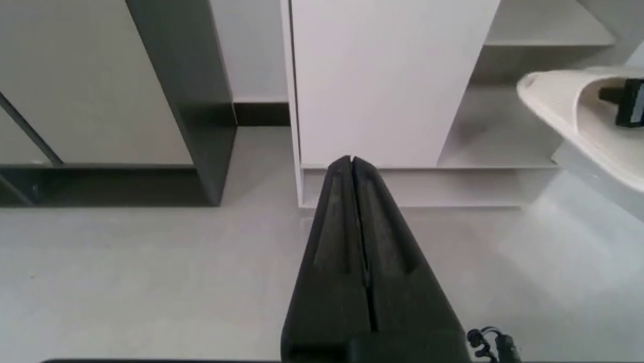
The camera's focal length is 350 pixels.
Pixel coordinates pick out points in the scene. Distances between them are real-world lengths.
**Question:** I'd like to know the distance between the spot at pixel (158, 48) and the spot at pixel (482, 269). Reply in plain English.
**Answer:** Around 0.636 m, point to point.

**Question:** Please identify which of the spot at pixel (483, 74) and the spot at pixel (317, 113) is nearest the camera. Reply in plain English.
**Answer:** The spot at pixel (317, 113) is closer.

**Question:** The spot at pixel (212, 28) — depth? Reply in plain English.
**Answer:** The spot at pixel (212, 28) sits about 0.660 m away.

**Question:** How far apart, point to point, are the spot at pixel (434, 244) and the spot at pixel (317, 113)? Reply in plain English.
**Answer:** Estimated: 0.351 m.

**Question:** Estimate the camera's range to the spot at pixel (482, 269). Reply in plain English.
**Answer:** 0.634 m from the camera.

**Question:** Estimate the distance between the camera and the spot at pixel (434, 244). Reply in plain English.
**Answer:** I'd estimate 0.662 m.

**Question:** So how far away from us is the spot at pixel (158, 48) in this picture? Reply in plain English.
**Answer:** Maybe 0.439 m.

